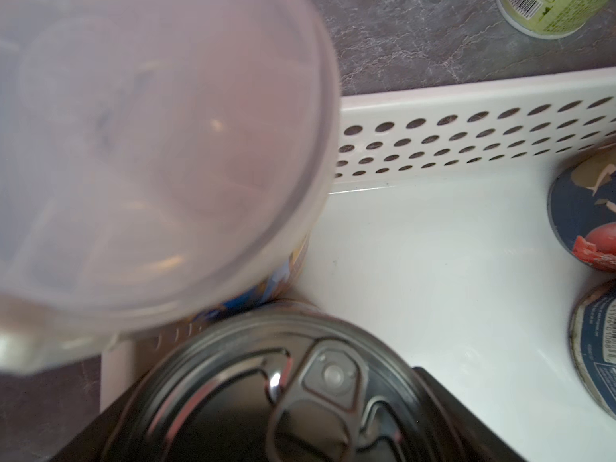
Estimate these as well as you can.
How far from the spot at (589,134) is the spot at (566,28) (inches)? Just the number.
4.5

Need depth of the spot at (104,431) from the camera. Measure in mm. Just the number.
63

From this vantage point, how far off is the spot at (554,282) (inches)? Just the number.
7.5

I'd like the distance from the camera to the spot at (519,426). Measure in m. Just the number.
0.174

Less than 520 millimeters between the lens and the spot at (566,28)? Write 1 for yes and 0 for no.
1

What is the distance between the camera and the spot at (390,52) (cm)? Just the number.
22.0

